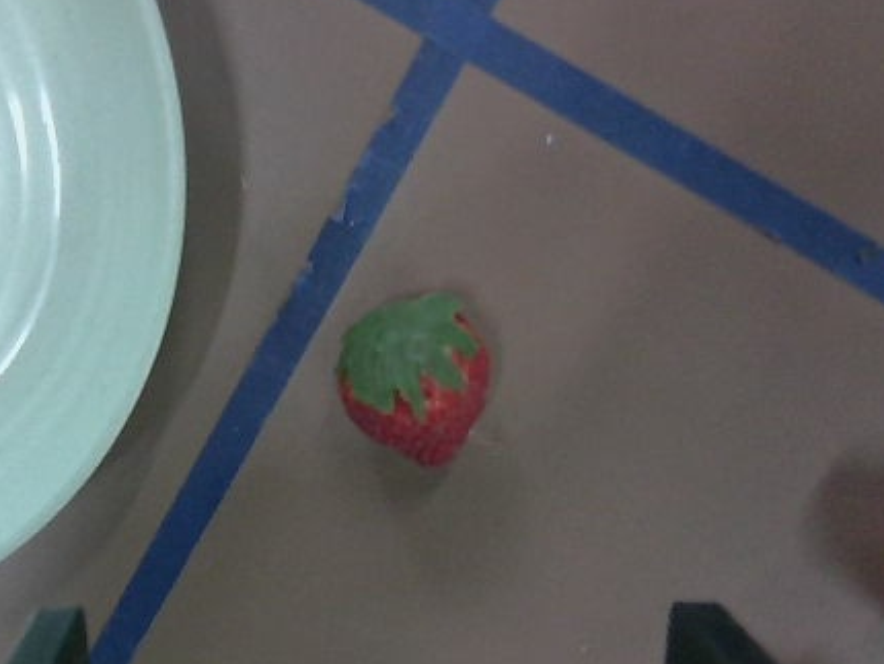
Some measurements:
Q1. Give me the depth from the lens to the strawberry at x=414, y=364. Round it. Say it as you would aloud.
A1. seven inches

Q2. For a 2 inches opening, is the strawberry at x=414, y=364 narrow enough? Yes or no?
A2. yes

